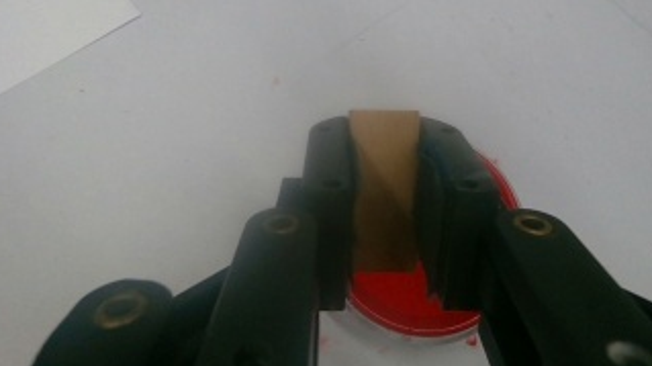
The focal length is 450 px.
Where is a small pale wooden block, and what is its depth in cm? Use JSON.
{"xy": [385, 129], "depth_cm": 9.8}
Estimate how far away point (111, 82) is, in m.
0.193
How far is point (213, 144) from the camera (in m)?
0.186
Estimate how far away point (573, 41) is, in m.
0.216
